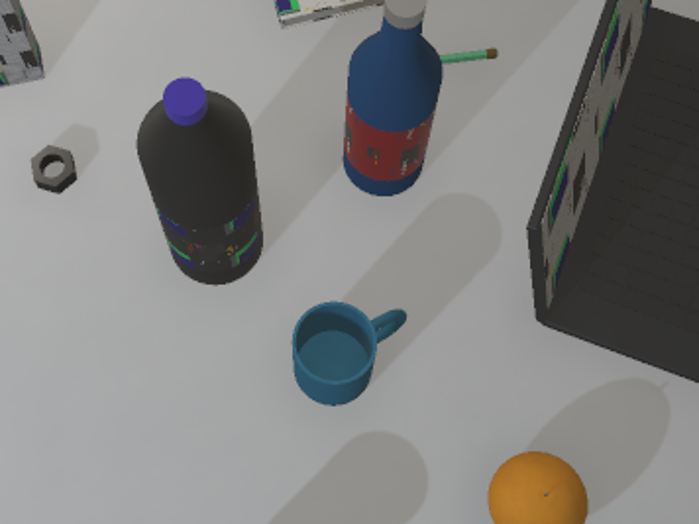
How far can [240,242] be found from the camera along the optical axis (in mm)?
1035

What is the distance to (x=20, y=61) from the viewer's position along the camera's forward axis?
3.726ft

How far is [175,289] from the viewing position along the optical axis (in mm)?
1117

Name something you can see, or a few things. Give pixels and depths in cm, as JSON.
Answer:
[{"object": "nut", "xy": [53, 157], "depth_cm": 114.3}]

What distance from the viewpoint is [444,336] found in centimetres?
111.2

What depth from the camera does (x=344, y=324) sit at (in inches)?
42.51

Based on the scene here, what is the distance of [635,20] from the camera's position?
3.667 ft

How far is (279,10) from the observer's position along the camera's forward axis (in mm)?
1187
